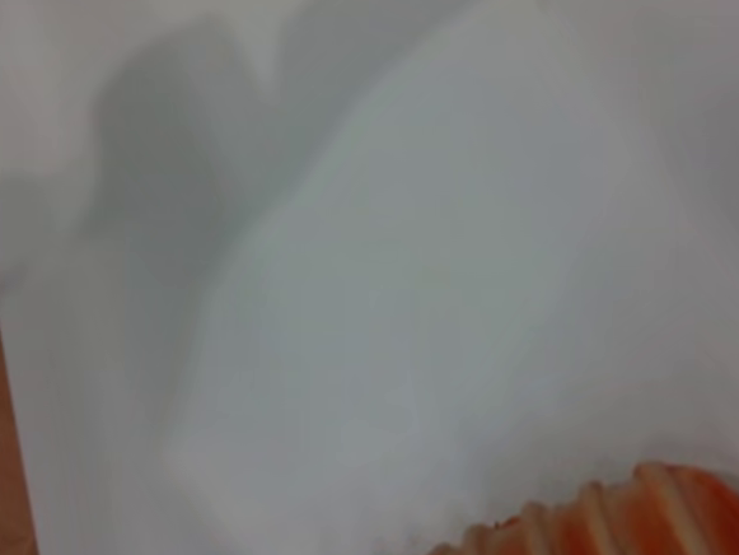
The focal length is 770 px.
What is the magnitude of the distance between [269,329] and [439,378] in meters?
0.073

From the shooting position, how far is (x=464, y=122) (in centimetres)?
30.2

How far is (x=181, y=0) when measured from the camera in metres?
0.383

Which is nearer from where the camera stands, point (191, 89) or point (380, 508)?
point (380, 508)

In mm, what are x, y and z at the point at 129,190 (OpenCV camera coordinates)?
(-110, -40, 354)

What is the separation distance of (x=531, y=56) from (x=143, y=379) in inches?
7.94

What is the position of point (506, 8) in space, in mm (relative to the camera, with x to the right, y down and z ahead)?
(56, -109, 314)

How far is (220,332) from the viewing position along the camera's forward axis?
310mm

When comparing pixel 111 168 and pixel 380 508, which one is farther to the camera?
pixel 111 168

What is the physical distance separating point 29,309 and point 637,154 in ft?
0.870

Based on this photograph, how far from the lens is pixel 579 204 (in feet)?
0.898

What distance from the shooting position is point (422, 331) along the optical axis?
0.278 meters

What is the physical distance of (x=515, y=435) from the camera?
254mm

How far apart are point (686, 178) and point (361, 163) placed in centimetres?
12.2

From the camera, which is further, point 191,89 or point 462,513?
point 191,89

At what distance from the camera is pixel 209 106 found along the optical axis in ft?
1.160

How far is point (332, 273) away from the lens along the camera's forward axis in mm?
300

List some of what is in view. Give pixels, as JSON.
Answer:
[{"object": "bread", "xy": [611, 528]}]
